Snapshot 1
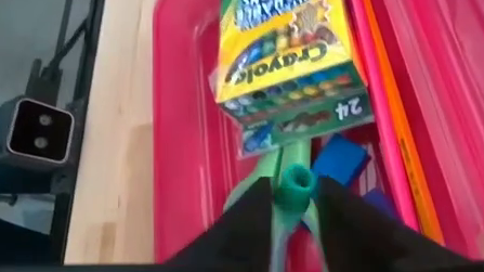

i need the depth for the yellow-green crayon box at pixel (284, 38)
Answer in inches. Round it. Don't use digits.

Seven inches

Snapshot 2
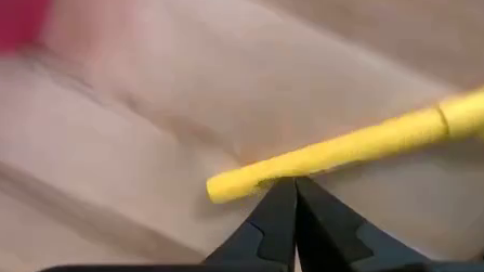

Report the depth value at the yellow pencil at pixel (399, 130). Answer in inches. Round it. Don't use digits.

Four inches

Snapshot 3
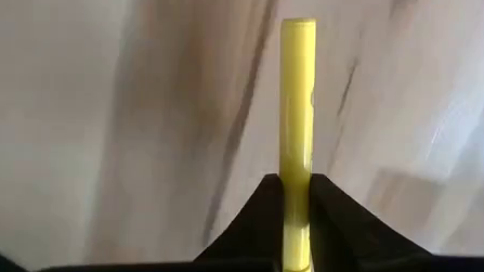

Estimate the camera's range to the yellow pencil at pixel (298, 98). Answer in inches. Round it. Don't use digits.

Four inches

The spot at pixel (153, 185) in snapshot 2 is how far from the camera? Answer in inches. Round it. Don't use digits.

Five inches

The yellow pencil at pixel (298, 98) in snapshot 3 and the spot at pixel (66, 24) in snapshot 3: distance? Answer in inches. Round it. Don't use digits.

Three inches

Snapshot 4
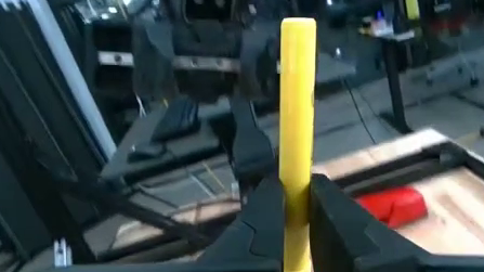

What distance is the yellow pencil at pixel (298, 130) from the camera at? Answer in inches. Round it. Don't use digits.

Four inches

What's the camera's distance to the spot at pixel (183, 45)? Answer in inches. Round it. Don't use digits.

Ten inches

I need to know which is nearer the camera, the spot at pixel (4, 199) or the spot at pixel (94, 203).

The spot at pixel (94, 203)

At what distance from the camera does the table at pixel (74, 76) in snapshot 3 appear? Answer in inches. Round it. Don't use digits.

Four inches

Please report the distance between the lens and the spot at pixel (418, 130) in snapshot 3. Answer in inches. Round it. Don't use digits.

Five inches

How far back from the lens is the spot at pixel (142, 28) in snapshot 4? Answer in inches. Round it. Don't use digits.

Ten inches

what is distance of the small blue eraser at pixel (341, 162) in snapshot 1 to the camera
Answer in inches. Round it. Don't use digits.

Seven inches

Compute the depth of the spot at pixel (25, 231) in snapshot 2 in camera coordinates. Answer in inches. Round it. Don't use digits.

Six inches

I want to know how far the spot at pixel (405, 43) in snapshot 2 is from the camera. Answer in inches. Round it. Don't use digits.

Four inches

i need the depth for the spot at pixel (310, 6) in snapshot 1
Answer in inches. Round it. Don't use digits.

Seven inches

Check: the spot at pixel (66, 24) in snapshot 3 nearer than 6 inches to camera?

Yes

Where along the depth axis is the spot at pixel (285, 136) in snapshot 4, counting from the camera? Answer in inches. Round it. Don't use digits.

Four inches

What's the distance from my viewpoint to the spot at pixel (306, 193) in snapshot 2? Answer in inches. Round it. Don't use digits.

Four inches

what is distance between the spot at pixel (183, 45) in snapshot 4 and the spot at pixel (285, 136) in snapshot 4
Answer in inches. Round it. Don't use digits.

Seven inches

